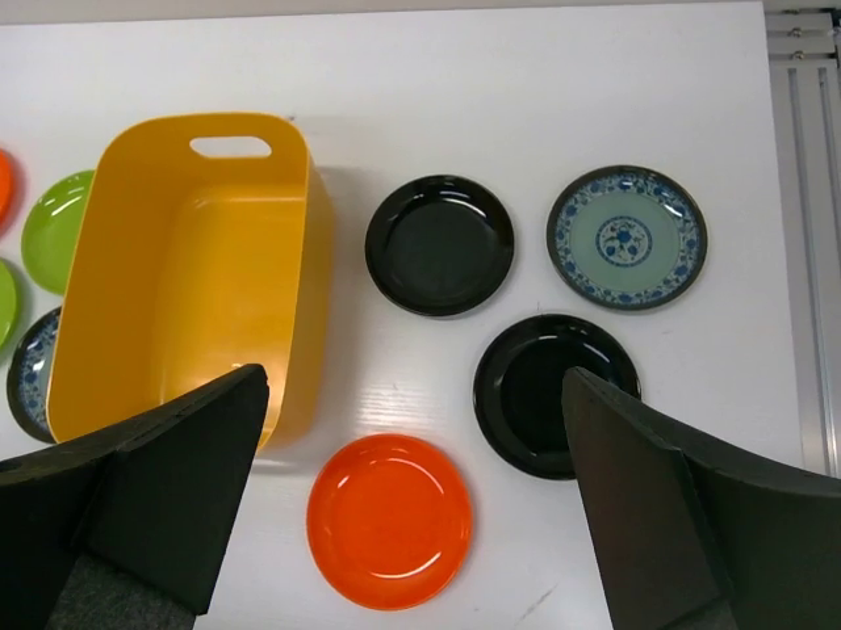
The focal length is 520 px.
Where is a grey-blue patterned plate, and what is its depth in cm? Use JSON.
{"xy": [626, 230], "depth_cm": 51.3}
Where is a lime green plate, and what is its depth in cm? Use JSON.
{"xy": [54, 222], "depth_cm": 58.9}
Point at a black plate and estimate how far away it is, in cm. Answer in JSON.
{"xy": [518, 387], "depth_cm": 48.4}
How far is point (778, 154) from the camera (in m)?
0.52
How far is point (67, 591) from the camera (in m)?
0.07
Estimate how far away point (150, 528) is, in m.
0.09
